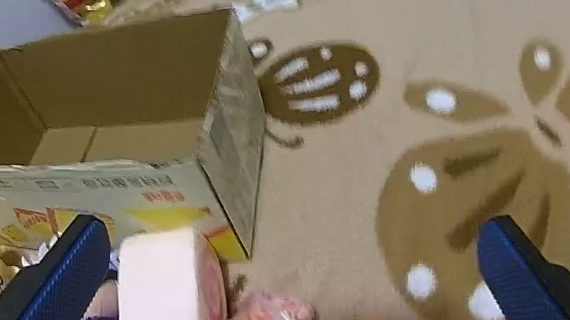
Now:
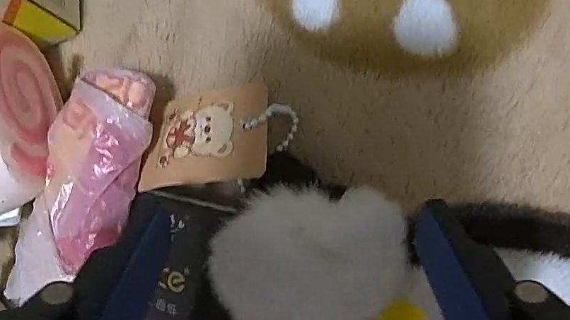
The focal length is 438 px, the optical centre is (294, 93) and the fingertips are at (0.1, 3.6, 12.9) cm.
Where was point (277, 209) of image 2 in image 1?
out of view
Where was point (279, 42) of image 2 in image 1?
[395, 301]
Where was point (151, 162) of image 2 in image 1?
out of view
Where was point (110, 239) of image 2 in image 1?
out of view
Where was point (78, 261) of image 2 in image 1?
out of view
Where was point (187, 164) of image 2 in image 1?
out of view
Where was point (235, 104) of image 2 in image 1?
out of view
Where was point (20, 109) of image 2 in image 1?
[210, 299]
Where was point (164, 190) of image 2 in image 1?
out of view
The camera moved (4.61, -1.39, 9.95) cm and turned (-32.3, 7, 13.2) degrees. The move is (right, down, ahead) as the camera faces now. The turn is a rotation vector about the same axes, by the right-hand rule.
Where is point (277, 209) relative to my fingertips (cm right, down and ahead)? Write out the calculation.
In image 1: out of view, so can't triangulate
Depth ≈ 12.0 cm
Right of the camera = (x - centre x) · depth / focal length = (277 - 294) · 12.0 / 438 = -0.5 cm
Down from the camera = (y - centre y) · depth / focal length = (209 - 93) · 12.0 / 438 = 3.2 cm
From the fingertips = (right, down, depth) - fingertips = (-0.5, 3.2, 12.0) - (0.1, 3.6, 12.9) = (-0.6, -0.4, -0.9) cm
Between the fingers? yes
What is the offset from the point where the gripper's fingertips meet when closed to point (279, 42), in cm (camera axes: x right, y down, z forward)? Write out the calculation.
In image 1: (395, 301)
Lens distortion: too large to triangulate
Depth ≈ 17.2 cm
Right of the camera = (x - centre x) · depth / focal length = (279 - 294) · 17.2 / 438 = -0.6 cm
Down from the camera = (y - centre y) · depth / focal length = (42 - 93) · 17.2 / 438 = -2.0 cm
From the fingertips = (right, down, depth) - fingertips = (-0.6, -2.0, 17.2) - (0.1, 3.6, 12.9) = (-0.7, -5.6, 4.3) cm
Between the fingers? no
